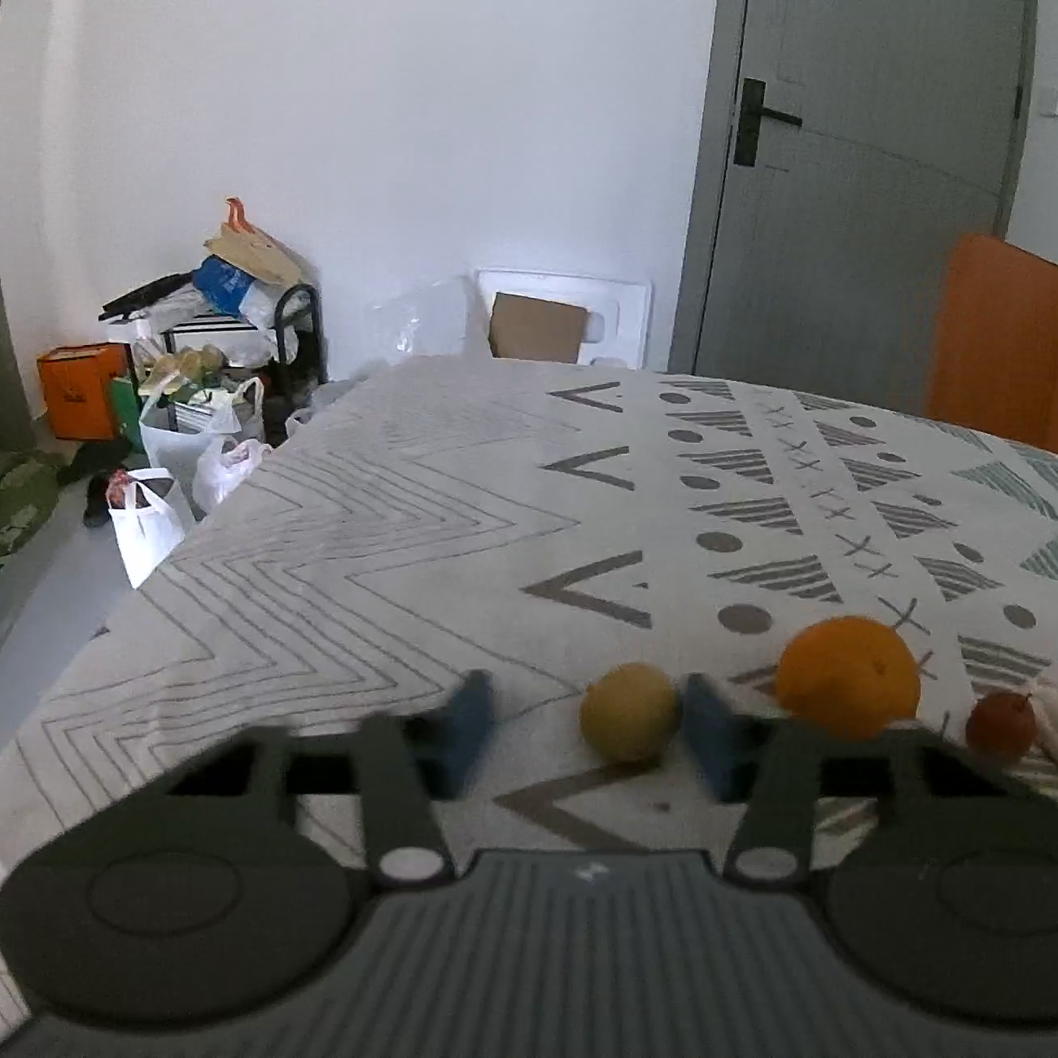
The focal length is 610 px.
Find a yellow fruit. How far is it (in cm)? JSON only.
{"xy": [628, 711], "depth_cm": 14.5}
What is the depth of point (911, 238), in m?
1.284
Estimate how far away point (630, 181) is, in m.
1.300
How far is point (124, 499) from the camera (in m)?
0.947
